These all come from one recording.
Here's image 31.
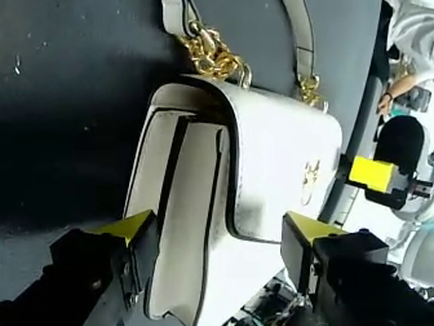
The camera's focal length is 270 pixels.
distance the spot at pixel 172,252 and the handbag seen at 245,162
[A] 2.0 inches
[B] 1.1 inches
A
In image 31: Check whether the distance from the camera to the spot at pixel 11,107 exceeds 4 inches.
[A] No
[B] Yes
A
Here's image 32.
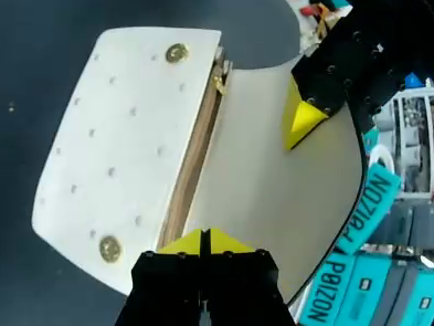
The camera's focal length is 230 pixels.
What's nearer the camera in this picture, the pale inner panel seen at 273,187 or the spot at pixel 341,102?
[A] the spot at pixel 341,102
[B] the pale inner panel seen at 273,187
A
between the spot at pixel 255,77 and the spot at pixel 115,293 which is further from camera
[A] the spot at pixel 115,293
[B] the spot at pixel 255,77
A
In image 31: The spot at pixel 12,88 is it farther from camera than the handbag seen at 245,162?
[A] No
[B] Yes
A
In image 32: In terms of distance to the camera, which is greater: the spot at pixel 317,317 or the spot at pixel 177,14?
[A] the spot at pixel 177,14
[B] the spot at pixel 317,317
B
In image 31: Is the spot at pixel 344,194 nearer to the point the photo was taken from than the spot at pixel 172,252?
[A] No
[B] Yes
A
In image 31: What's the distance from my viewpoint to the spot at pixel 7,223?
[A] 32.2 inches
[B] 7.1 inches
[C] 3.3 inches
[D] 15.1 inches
C
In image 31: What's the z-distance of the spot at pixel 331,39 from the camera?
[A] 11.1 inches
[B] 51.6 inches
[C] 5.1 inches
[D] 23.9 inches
A
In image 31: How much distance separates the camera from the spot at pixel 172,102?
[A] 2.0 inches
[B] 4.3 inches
B
